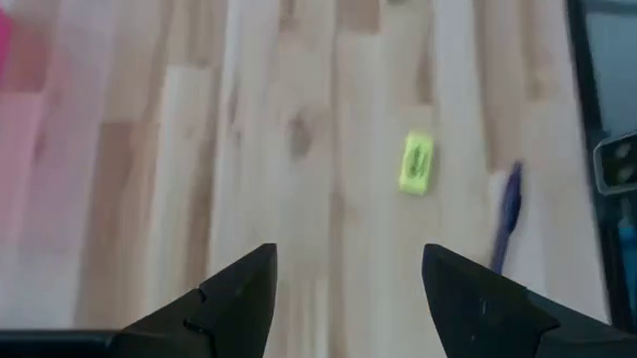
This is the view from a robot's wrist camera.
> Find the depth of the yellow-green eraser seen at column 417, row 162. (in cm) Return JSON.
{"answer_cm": 28.7}
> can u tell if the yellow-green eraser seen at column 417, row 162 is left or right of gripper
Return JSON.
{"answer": "right"}
